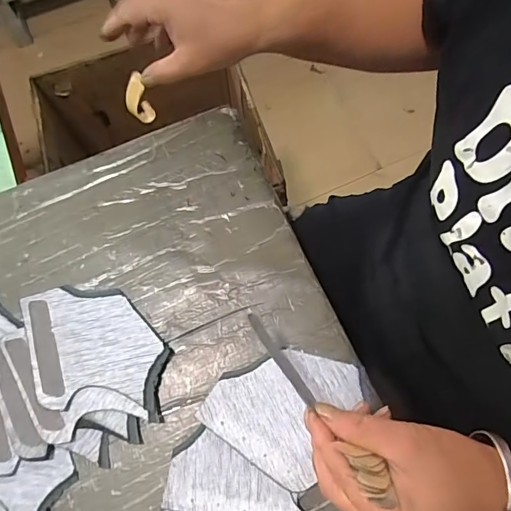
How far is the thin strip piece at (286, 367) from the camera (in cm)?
30.7
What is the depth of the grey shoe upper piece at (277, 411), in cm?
35.5
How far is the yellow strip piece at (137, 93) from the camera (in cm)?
46.0
